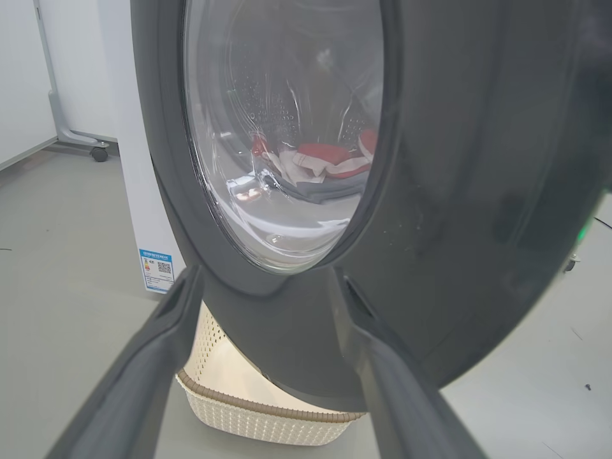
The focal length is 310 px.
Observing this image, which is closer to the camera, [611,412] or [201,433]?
[201,433]

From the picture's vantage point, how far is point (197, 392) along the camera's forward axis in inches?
13.43

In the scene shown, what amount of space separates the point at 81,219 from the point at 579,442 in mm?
1189

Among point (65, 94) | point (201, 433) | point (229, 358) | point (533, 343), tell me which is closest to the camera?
point (201, 433)

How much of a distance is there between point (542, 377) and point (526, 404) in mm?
86

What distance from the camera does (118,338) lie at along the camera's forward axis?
21.32 inches

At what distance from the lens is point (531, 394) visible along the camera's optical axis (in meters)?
0.58

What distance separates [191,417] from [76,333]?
0.949 feet

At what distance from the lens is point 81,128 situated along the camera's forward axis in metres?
1.06

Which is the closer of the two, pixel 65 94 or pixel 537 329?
pixel 537 329

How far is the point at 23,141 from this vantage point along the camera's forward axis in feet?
3.00

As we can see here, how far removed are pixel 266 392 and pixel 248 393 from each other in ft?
0.10

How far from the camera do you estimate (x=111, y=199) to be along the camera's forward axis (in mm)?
904

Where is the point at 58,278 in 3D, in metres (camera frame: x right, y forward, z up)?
(-0.556, 0.633, -0.111)

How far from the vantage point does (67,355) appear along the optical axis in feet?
1.63

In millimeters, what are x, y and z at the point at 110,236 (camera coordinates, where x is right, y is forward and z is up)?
(-517, 771, -19)

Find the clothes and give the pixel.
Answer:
(326, 160)

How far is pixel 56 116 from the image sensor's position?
102.0 cm
